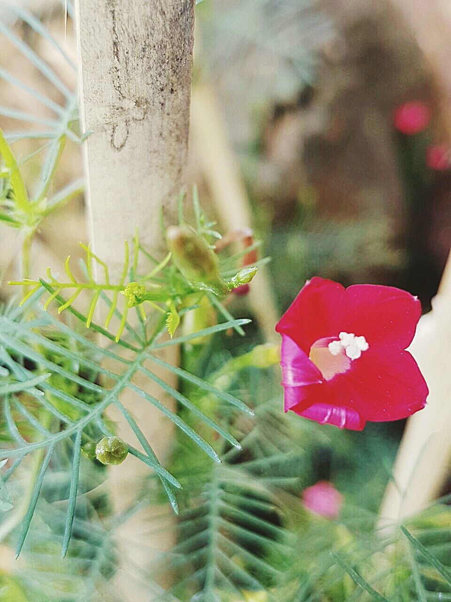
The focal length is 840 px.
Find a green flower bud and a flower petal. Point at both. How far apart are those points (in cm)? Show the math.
Green flower bud: at (195, 259), depth ≈ 10.6 cm
Flower petal: at (386, 385), depth ≈ 11.7 cm
Offset across the image ≈ 3.1 cm
Depth offset = 11.7 − 10.6 = 1.1 cm
Distance = √(offset across the image² + depth offset²) = √(3.1² + 1.1²) = 3.3 cm
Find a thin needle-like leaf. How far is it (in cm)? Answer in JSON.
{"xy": [72, 492], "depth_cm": 10.4}
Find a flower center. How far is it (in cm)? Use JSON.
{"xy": [337, 353], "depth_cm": 12.1}
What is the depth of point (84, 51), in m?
0.10
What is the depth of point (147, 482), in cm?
13.9
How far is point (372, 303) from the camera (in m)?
0.12
